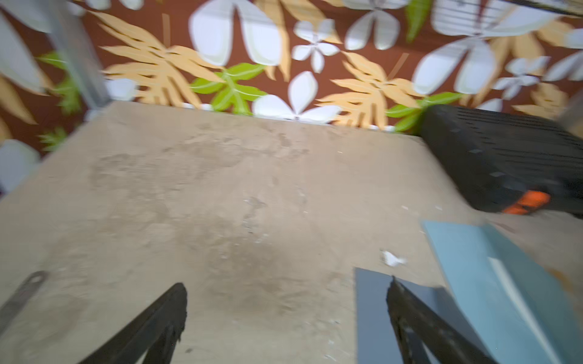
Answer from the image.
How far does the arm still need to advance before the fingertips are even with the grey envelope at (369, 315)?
About 3.6 inches.
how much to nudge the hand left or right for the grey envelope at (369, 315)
Roughly 3.9 inches right for the grey envelope at (369, 315).
